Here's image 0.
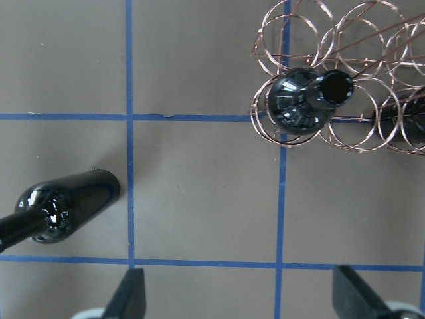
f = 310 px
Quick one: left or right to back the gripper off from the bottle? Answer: right
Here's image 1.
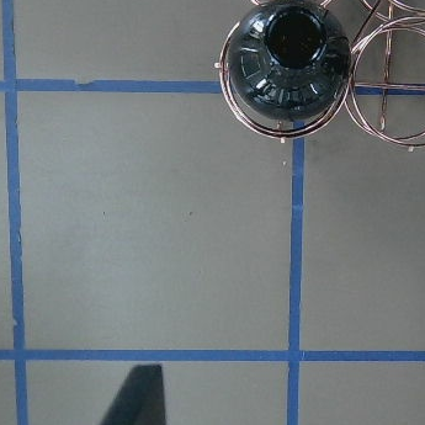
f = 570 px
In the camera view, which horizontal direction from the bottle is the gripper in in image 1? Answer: right
